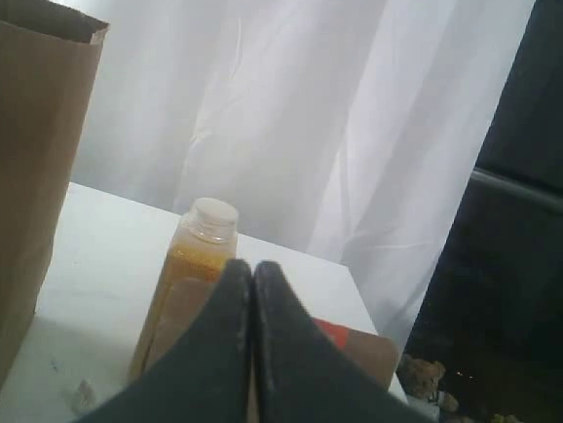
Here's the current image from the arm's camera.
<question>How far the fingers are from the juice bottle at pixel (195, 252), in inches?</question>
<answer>I'd put it at 9.9 in.</answer>
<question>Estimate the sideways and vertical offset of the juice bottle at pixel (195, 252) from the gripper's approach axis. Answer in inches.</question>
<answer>Move the gripper 1.5 in left and 4.6 in down.</answer>
